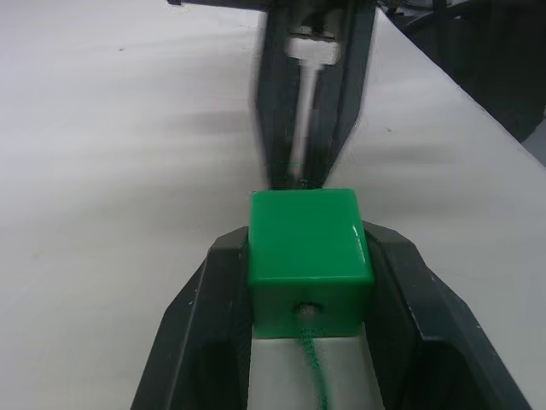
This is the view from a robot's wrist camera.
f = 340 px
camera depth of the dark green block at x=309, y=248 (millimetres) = 75
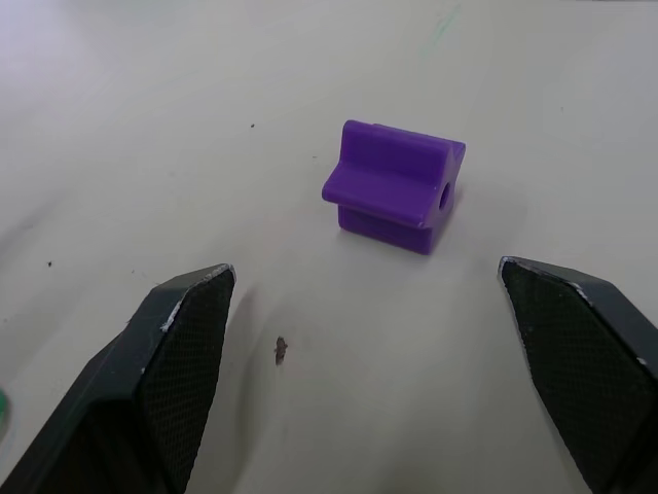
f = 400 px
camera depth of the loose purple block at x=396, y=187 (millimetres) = 102
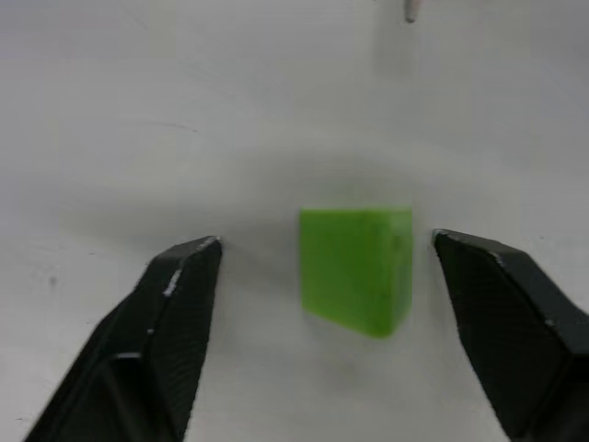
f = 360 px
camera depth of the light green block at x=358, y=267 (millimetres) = 86
